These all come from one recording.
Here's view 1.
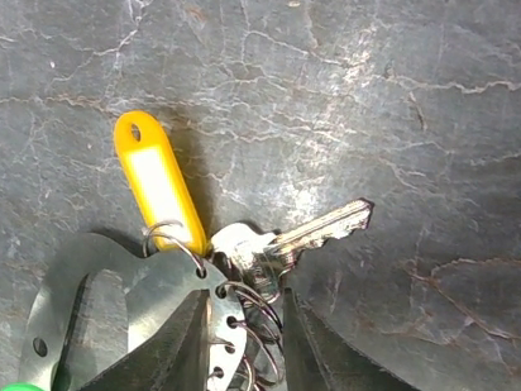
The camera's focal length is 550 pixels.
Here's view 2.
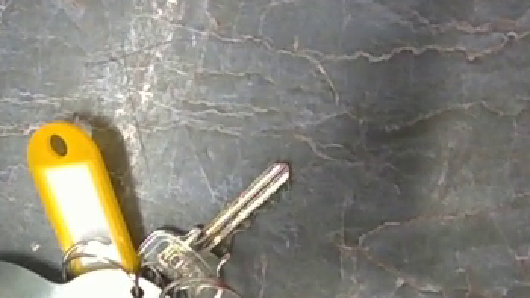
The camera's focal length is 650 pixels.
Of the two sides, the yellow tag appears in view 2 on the left.
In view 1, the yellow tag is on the left.
